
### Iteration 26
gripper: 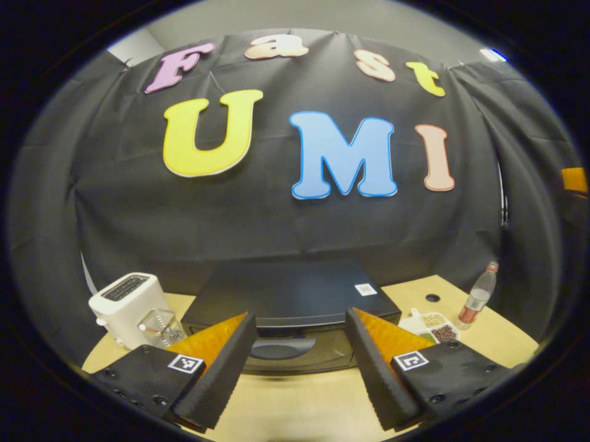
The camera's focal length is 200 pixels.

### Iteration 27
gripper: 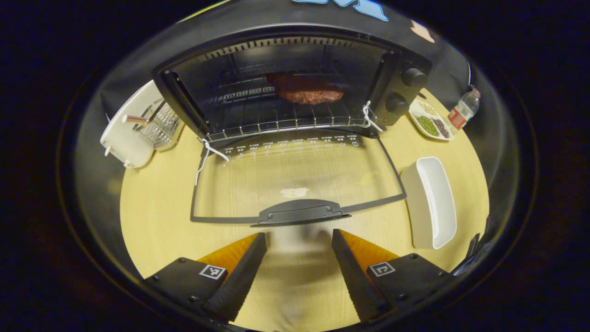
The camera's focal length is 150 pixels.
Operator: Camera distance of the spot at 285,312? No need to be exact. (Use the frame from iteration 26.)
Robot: 25 centimetres
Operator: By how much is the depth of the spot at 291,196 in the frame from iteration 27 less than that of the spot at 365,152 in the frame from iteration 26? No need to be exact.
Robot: 36 centimetres
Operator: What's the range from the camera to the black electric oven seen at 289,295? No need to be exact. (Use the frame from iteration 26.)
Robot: 31 centimetres
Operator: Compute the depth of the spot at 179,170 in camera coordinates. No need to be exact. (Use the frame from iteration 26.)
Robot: 50 centimetres
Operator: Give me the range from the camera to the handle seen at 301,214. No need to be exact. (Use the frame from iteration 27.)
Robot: 16 centimetres
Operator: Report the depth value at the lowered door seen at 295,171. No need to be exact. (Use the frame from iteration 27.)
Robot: 20 centimetres
